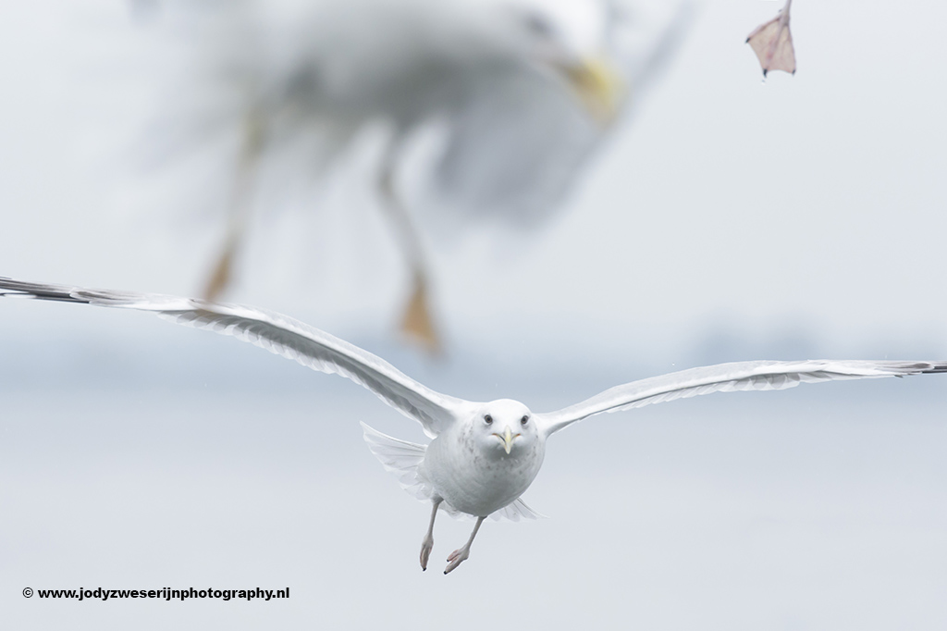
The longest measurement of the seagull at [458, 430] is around one hundred twenty-five centimetres.
